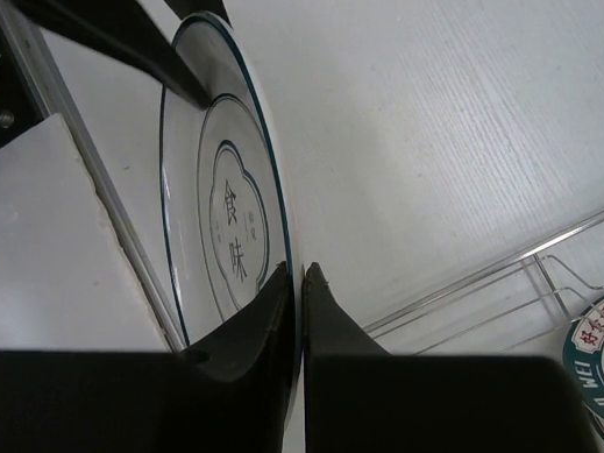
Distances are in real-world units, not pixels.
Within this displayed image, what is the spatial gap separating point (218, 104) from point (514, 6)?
359 mm

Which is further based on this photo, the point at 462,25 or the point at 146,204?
the point at 146,204

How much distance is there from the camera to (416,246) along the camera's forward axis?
17.36 inches

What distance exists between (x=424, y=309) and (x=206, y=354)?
1.288 ft

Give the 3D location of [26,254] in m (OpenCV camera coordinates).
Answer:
(-0.315, 0.032, 0.529)

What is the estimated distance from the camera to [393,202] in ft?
1.460

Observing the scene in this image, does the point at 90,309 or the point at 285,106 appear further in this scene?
the point at 90,309

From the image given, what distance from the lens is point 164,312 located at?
0.499 meters

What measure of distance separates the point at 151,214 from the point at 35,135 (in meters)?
0.168

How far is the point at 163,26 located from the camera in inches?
19.27

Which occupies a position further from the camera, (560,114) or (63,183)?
(63,183)

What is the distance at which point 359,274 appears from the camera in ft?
1.487

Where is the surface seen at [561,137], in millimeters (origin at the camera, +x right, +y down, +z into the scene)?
(241, -82, 410)

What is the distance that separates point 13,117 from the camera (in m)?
0.527

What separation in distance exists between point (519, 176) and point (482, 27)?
0.146 metres

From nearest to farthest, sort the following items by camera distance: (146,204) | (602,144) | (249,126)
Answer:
(249,126) → (602,144) → (146,204)

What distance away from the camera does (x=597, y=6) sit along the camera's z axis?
1.317 ft

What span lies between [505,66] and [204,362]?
0.440m

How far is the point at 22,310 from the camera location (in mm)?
532

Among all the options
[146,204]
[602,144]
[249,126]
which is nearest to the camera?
[249,126]

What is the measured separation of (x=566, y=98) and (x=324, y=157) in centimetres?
23.4

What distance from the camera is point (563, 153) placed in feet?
1.345

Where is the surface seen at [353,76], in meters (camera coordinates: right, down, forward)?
(0.051, -0.150, 0.452)
